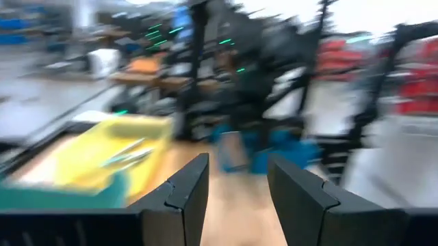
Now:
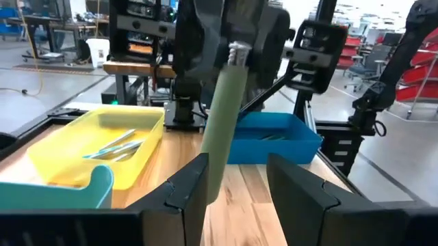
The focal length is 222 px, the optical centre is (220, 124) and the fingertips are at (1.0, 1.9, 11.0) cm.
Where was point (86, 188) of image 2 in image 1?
[101, 193]
